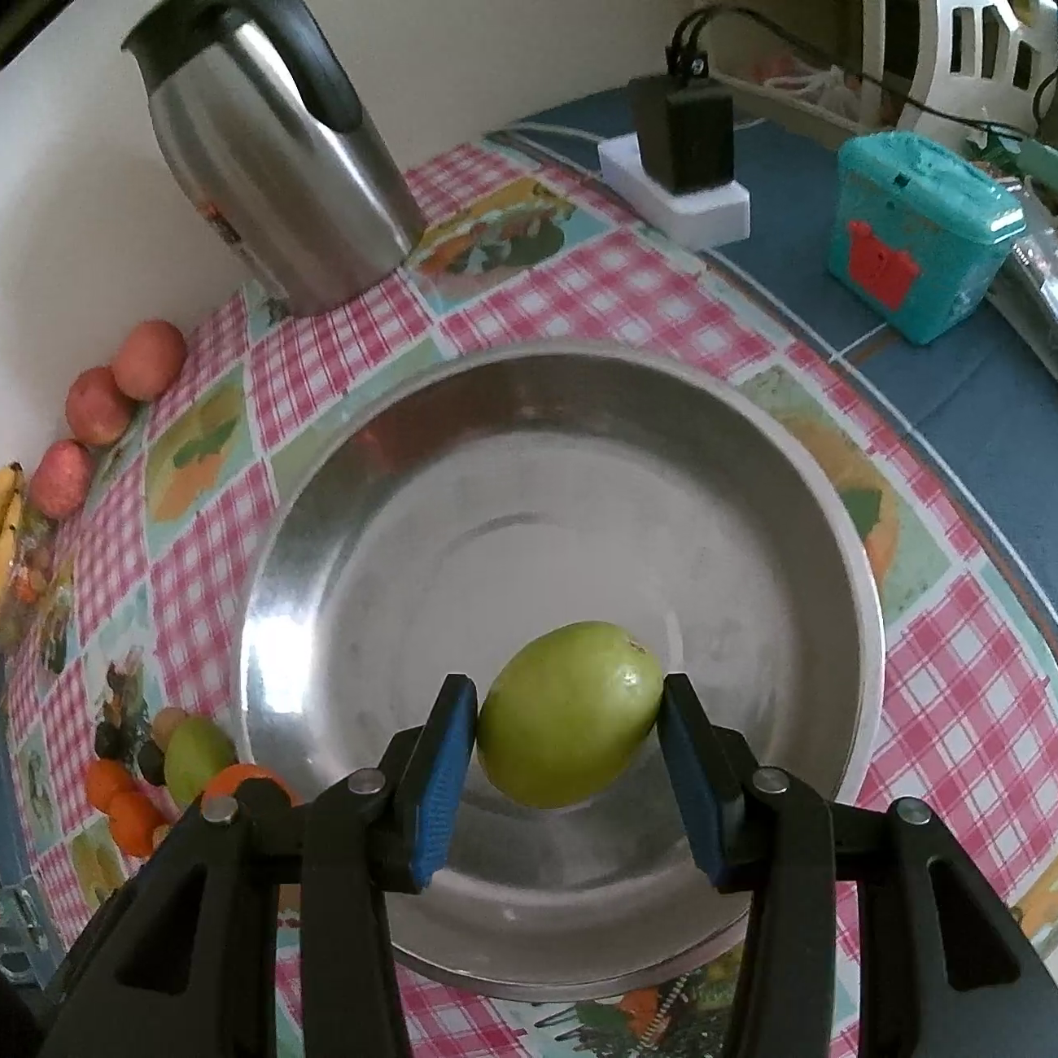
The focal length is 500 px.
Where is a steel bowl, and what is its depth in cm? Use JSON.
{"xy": [516, 494], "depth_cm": 19.7}
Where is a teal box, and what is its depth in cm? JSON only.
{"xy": [923, 233], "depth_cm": 12.8}
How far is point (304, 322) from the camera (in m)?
0.284
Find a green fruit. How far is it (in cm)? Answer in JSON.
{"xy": [566, 718], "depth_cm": 10.6}
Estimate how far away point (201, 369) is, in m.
0.304
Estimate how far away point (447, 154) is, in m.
0.331
